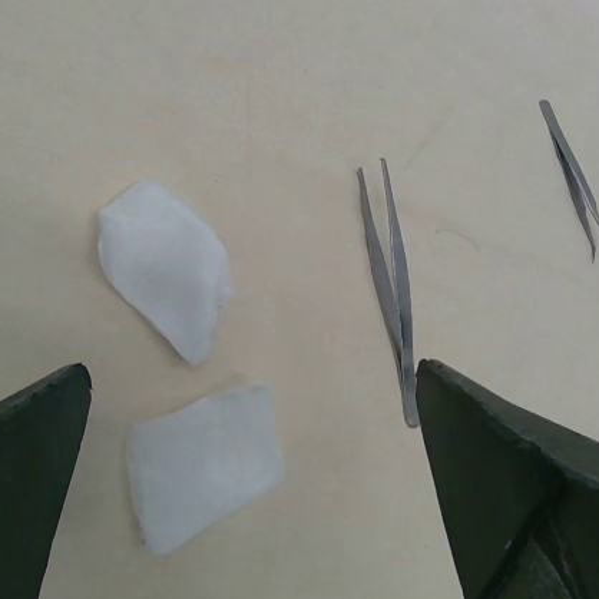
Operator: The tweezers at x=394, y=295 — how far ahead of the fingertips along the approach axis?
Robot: ~10.4 cm
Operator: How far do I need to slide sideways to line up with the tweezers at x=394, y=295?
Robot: right by 6.5 cm
